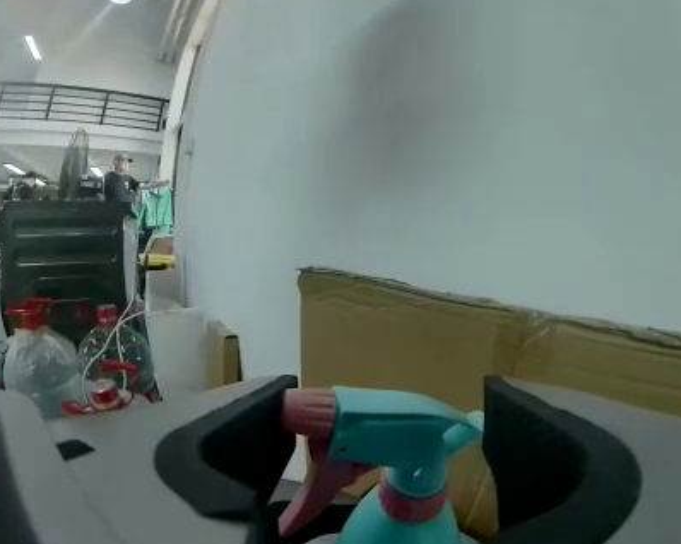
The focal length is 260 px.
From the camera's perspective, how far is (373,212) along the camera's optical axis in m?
0.276

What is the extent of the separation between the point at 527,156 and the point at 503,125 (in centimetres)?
3.4

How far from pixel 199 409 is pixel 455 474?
0.784 feet

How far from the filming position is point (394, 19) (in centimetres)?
22.9

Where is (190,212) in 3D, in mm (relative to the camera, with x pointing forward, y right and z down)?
(1245, -769, -286)

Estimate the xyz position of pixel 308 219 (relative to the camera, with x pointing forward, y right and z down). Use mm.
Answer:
(380, -48, -77)

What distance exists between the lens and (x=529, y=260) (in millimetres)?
156

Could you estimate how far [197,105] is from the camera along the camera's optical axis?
52.92 inches

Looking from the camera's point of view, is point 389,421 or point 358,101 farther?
point 358,101

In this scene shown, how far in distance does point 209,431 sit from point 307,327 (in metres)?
0.321

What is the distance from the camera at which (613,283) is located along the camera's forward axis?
0.366 ft

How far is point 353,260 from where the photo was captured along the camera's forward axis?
1.006 feet

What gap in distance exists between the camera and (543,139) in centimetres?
13.7

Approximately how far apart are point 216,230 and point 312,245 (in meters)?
0.582

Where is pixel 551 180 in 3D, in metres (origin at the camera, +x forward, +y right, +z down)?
(0.137, 0.147, -0.064)

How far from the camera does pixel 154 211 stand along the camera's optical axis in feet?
11.155

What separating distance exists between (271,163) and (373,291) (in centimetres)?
35.7

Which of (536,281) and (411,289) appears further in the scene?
(411,289)

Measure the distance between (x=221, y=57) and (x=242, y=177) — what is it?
2.975 feet

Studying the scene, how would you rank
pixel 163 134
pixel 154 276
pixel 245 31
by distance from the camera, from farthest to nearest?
pixel 163 134, pixel 154 276, pixel 245 31

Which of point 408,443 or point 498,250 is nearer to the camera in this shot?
point 408,443

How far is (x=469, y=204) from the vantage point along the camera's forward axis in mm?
190

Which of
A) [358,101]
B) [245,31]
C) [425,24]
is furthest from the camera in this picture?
[245,31]
